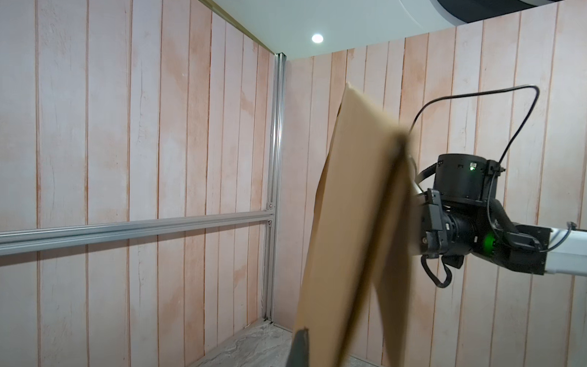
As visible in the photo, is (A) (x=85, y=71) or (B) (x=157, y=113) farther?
(B) (x=157, y=113)

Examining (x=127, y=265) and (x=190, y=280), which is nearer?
(x=127, y=265)

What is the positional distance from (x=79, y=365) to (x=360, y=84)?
3.185 feet

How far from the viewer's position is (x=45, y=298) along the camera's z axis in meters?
0.458

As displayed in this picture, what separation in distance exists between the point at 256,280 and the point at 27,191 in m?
0.657

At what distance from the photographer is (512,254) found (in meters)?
0.281

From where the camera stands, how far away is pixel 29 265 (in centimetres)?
44.3

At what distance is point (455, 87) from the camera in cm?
68.8

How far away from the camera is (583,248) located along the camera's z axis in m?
0.291

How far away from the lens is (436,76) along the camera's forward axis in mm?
715

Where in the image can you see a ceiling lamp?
(317, 38)

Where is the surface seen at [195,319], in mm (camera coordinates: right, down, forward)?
(-277, 366, 707)

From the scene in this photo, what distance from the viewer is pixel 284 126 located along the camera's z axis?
969 mm

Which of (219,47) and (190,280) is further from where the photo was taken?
(219,47)

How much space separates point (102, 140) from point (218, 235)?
37.3cm

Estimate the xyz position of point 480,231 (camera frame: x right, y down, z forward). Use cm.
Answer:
(24.5, 5.9, 30.4)

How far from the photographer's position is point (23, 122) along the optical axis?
444 mm

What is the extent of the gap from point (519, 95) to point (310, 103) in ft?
1.994
